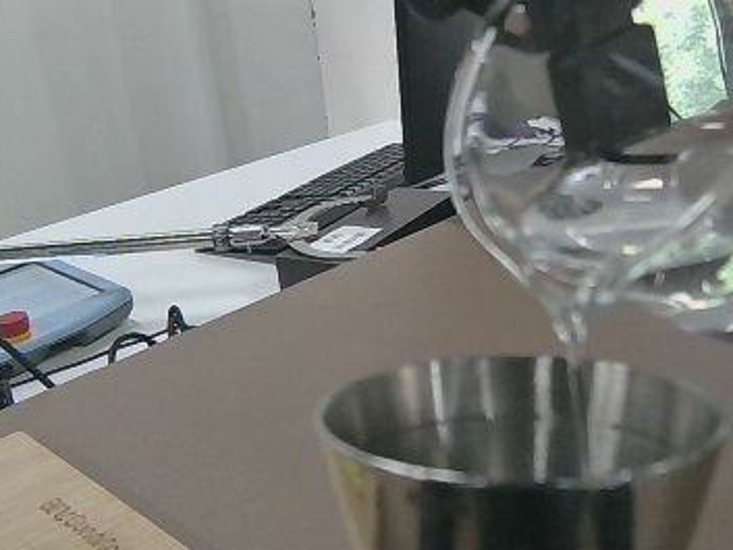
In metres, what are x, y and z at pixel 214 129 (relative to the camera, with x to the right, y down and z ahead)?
(-0.410, -0.396, 2.648)

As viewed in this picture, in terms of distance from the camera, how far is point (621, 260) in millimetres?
151

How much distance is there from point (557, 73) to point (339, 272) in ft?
2.098

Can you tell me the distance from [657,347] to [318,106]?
189.3 centimetres

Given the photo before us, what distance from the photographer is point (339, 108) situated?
2429mm

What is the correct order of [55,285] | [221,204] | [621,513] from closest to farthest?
[621,513], [55,285], [221,204]

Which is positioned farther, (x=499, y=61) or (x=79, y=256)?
(x=79, y=256)

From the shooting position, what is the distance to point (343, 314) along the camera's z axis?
2.320 ft

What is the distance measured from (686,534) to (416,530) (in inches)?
1.14

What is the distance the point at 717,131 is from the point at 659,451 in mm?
53

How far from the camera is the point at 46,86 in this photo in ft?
8.638

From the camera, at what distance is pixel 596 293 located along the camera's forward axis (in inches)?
6.01

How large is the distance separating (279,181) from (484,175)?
1301 millimetres

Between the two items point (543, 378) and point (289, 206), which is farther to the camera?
point (289, 206)

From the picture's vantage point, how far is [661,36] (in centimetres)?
14.7

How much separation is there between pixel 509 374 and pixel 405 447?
0.018m

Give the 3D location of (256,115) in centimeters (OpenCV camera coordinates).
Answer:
(-28.9, -42.3, 256.4)

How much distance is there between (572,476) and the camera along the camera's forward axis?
13.2 centimetres

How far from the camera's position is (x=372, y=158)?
1.437 meters

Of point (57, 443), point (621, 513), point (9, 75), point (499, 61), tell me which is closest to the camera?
point (621, 513)

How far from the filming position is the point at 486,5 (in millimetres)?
166

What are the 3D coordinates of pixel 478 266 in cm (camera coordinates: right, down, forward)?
(8.9, -0.7, 76.5)

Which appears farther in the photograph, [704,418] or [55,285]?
[55,285]
